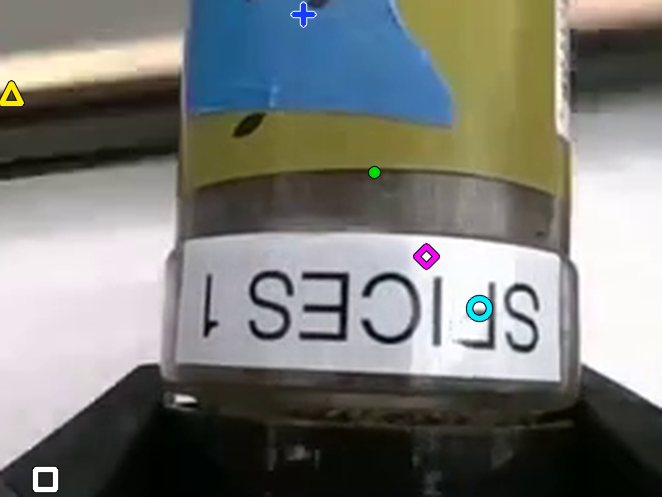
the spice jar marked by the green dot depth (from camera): 83 millimetres.
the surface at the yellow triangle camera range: 259 millimetres.
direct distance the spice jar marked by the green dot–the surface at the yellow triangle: 208 millimetres.
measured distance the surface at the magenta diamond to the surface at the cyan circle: 7 millimetres.
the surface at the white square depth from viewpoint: 72 millimetres.
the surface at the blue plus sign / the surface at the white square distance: 50 millimetres.
